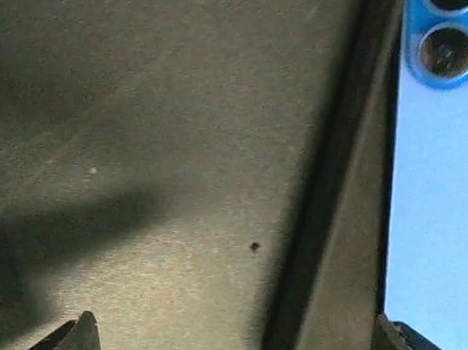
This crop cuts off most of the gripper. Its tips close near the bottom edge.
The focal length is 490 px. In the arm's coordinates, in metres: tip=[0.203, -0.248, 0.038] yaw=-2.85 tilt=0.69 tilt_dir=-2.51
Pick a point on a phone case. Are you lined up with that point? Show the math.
Phone case: at (329, 226)
Spot straight below the gripper: (160, 291)
Offset right in the image ≈ 0.048 m
Offset up in the image ≈ 0.011 m
Image right, in the arm's axes = (cos(yaw), sin(yaw)) = (cos(-2.85), sin(-2.85)) = (-0.958, -0.287)
Image up, in the arm's axes = (-sin(yaw), cos(yaw)) = (0.287, -0.958)
Move = offset right × image right + offset up × image up = 0.048 × (-0.958, -0.287) + 0.011 × (0.287, -0.958) = (-0.043, -0.024) m
Target = tip + move = (0.203, -0.248) + (-0.043, -0.024) = (0.160, -0.272) m
Length of the move = √((-0.043)² + (-0.024)²) = 0.049 m
Lined up (within 0.02 m)? 0.049 ≥ 0.02, so no
